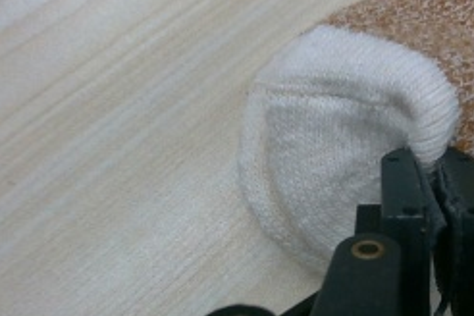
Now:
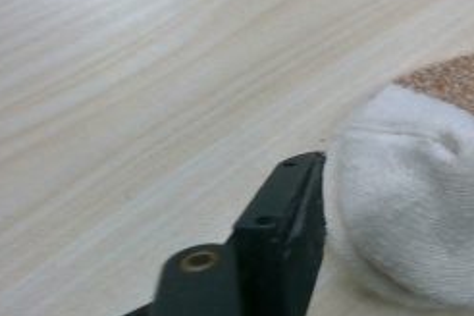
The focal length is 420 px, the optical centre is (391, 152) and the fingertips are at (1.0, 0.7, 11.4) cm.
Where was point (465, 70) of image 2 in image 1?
[414, 12]
